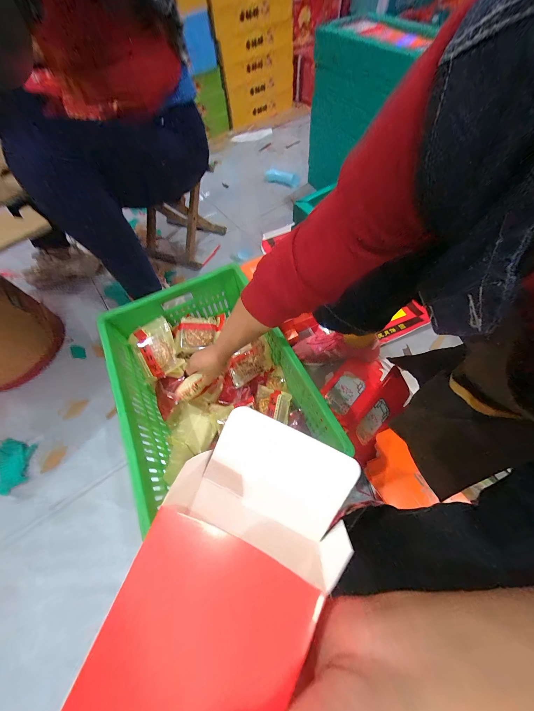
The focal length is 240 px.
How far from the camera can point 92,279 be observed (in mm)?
919

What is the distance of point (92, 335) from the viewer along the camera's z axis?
34.80 inches

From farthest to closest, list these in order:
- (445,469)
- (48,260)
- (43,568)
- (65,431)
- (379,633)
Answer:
(48,260), (65,431), (43,568), (445,469), (379,633)

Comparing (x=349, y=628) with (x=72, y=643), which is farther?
(x=72, y=643)

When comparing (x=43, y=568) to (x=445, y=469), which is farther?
(x=43, y=568)

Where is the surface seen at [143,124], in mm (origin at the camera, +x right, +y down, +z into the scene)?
(-303, -569, 591)

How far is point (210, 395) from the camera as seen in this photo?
61.1 centimetres

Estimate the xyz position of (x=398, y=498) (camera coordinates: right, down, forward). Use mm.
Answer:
(281, 307, 511)

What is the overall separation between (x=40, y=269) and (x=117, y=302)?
0.245 m

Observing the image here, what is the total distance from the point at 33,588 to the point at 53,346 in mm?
601

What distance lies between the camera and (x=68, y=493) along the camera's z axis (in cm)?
58.6

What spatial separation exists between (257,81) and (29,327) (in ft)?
5.563

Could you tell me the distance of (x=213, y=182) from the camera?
45.64 inches

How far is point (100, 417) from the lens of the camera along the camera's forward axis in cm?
66.2

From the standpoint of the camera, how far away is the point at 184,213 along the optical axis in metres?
0.782

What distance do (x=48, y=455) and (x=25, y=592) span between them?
273mm

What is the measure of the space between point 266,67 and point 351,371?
1.808 meters

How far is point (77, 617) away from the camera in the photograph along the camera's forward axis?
0.459 metres

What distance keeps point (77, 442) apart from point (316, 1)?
2.457 meters

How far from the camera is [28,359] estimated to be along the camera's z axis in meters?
0.711

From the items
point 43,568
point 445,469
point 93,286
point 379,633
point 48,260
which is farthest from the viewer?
point 93,286

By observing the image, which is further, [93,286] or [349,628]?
[93,286]

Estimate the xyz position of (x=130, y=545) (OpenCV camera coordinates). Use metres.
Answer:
(-0.289, 0.404, 0.508)
